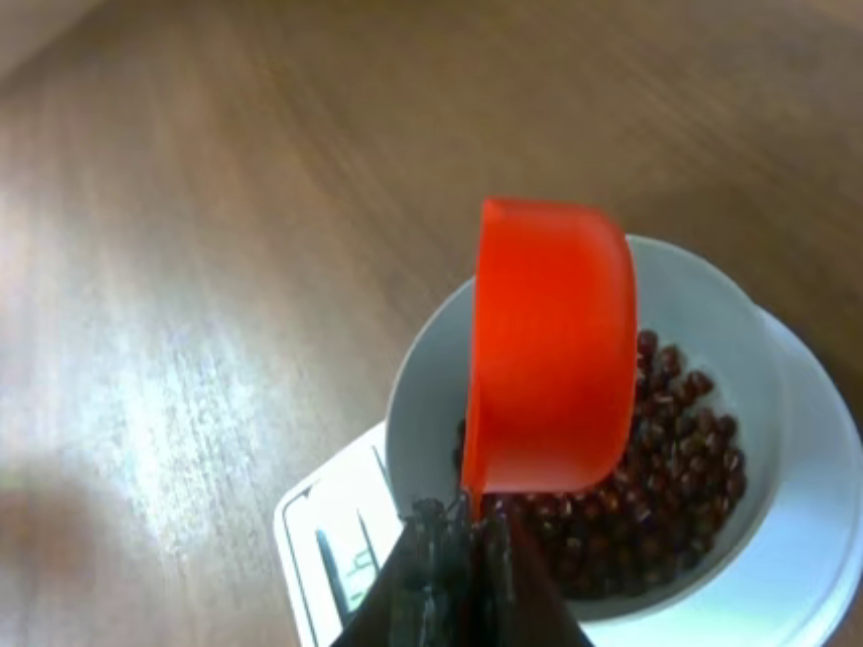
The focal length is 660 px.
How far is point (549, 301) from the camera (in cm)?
10.0
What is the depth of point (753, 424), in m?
0.20
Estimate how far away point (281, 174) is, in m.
0.46
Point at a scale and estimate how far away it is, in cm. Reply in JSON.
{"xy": [765, 611], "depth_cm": 18.7}
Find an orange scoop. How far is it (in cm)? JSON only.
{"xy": [553, 329], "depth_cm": 9.8}
